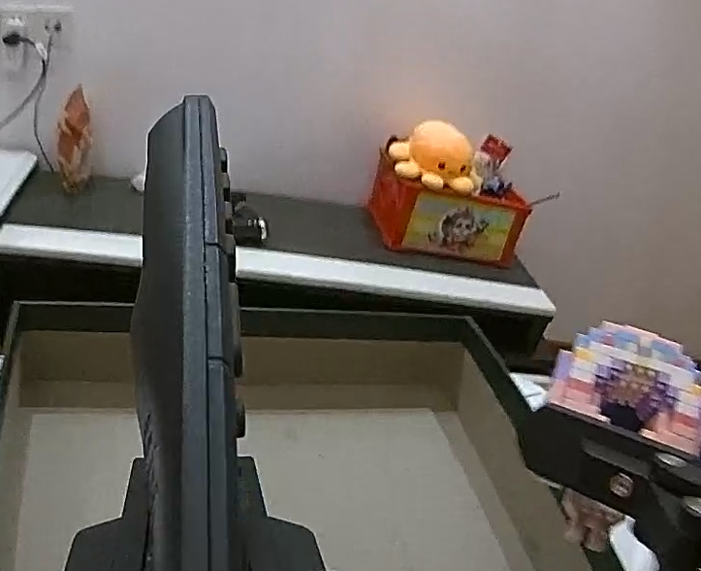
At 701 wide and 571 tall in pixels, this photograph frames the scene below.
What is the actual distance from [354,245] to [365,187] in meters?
0.240

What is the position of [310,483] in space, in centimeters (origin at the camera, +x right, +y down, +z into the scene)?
(-1.9, 10.6, 31.0)

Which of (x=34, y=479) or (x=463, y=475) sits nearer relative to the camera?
(x=34, y=479)

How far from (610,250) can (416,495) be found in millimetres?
1648

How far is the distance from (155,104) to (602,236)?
131.6cm

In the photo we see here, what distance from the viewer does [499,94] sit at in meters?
1.424

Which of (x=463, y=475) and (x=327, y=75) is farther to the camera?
(x=327, y=75)

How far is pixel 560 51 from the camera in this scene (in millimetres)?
1392

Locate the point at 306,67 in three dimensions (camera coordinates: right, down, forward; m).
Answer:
(-0.079, -0.489, 1.288)

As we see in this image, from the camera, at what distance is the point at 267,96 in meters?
1.304

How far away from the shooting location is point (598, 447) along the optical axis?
5.42 inches

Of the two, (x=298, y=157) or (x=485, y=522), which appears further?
(x=298, y=157)

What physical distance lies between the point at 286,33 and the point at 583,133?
83.8 centimetres

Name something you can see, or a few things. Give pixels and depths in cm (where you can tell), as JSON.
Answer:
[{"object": "black remote control", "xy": [189, 362]}, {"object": "bare beige floor", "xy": [394, 488], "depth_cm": 32.3}]

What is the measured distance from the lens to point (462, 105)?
1.419 m

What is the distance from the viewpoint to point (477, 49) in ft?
4.425

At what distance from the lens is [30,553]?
0.725 feet

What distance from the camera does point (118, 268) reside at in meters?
1.027
